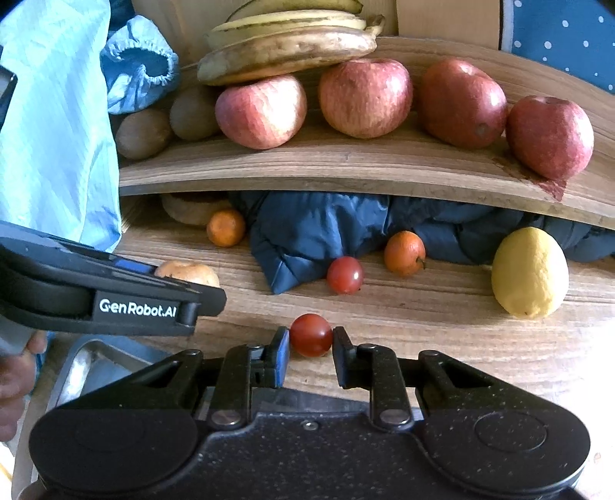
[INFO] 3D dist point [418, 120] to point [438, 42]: 3 inches
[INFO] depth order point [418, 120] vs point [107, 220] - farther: point [107, 220]
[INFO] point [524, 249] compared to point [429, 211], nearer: point [524, 249]
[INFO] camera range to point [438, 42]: 6 inches
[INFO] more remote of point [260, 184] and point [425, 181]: point [260, 184]
